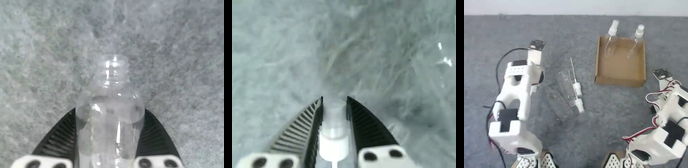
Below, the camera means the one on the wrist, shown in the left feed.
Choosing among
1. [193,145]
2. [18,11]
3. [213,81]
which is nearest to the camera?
[18,11]

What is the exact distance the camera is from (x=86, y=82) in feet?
0.359

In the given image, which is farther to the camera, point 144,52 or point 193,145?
point 193,145

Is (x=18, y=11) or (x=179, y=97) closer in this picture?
(x=18, y=11)

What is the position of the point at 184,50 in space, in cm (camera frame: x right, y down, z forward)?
(4.6, -2.3, 10.5)

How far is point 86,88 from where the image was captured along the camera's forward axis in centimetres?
10.9

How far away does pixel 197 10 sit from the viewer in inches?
3.77

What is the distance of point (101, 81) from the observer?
105mm

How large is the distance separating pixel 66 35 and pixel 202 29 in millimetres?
86

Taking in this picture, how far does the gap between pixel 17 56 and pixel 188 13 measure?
11.1cm

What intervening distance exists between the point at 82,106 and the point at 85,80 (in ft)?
0.061

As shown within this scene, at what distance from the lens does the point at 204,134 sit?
13.4cm

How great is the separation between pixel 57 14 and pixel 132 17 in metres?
0.045

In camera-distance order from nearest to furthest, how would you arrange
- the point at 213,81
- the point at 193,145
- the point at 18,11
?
1. the point at 18,11
2. the point at 213,81
3. the point at 193,145

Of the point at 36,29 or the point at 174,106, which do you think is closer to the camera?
the point at 36,29

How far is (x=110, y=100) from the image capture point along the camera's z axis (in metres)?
0.108

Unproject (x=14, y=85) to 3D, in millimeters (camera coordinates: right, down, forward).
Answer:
(-70, 1, 110)

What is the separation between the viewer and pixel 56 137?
0.090 meters

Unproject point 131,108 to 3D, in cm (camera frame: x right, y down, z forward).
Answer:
(1.1, 1.7, 11.0)

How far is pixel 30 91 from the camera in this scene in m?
0.112

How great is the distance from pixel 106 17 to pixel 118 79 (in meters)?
0.039

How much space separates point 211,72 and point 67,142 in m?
0.106

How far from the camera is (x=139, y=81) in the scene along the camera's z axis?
0.112 meters
